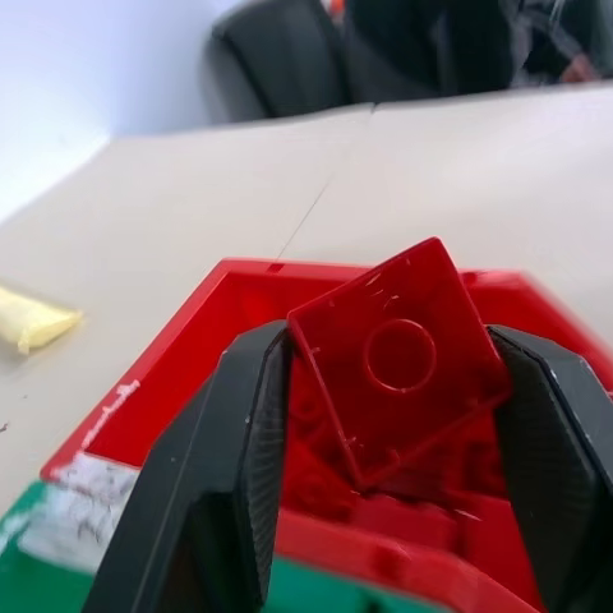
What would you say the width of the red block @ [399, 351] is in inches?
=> about 1.3 inches
